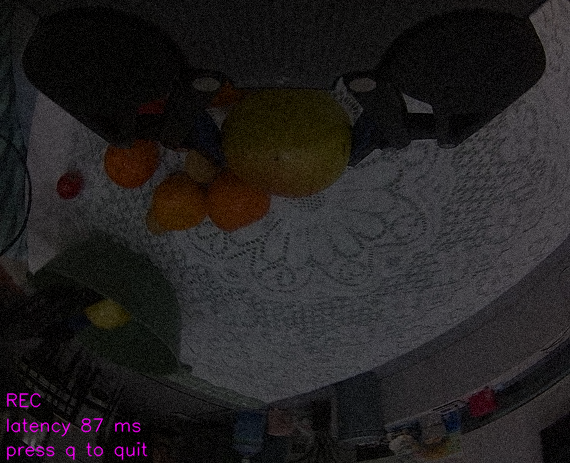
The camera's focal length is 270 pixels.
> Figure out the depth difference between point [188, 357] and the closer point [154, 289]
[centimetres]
16.3cm
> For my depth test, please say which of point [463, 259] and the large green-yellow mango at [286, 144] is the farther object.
point [463, 259]
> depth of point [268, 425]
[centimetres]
166.6cm
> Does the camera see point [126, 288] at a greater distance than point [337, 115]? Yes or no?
yes
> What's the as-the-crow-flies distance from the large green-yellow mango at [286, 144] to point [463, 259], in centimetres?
22.9cm
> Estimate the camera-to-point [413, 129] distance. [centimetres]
8.7cm
